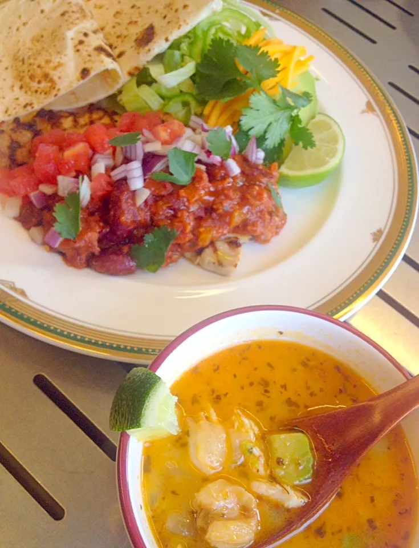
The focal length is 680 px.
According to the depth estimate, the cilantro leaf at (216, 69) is 0.408 meters from the camera.
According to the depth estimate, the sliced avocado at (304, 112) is 0.423 meters from the camera.
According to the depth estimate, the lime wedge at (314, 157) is 0.406 meters from the camera.
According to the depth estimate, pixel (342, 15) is 0.526 meters from the camera.
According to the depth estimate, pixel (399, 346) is 0.368 meters from the camera.
